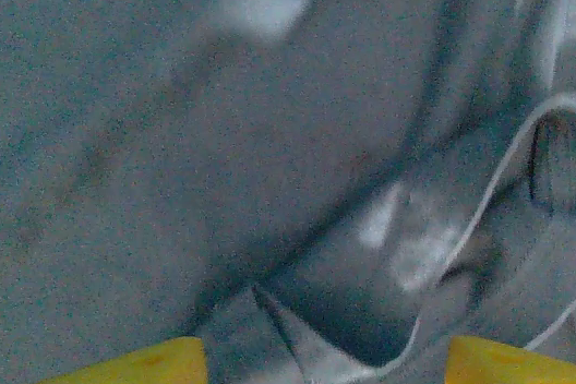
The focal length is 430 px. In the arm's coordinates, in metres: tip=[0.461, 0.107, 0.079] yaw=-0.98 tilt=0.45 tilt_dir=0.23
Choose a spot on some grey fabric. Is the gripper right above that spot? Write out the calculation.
Grey fabric: pixel (325, 154)
Spot straight below the gripper: (295, 288)
Error right in the image ≈ 0.011 m
Error up in the image ≈ 0.048 m
Image right, in the arm's axes = (cos(yaw), sin(yaw)) = (cos(-0.98), sin(-0.98)) = (0.557, -0.830)
Image up, in the arm's axes = (-sin(yaw), cos(yaw)) = (0.830, 0.557)
Move = error right × image right + error up × image up = 0.011 × (0.557, -0.830) + 0.048 × (0.830, 0.557) = (0.046, 0.018) m
Goal = tip + move = (0.461, 0.107) + (0.046, 0.018) = (0.507, 0.125) m
Distance to move = √(0.046² + 0.018²) = 0.049 m
Lined up (within 0.02 m)? 0.049 ≥ 0.02, so no
